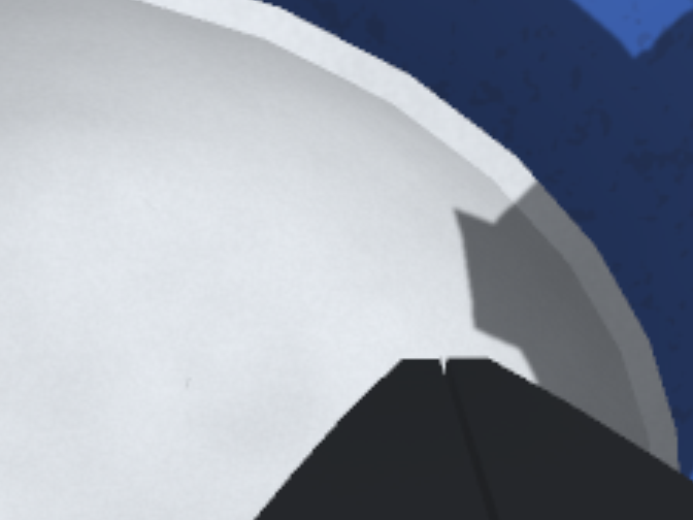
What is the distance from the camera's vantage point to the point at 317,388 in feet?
0.467

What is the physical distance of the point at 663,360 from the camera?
147 millimetres

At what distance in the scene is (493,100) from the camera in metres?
0.126

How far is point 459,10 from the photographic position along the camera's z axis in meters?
0.120

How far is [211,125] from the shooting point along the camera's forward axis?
4.47 inches
